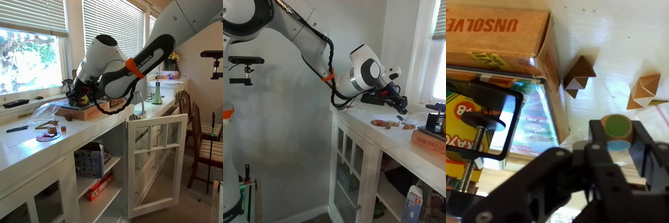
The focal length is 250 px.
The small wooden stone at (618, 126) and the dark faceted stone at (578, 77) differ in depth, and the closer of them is the small wooden stone.
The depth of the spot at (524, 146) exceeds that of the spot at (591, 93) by 7 centimetres.
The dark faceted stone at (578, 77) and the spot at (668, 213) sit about 20 centimetres from each other.
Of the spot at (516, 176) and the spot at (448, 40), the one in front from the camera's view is the spot at (516, 176).
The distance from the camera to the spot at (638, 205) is 8 centimetres.
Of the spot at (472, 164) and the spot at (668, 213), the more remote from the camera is the spot at (472, 164).
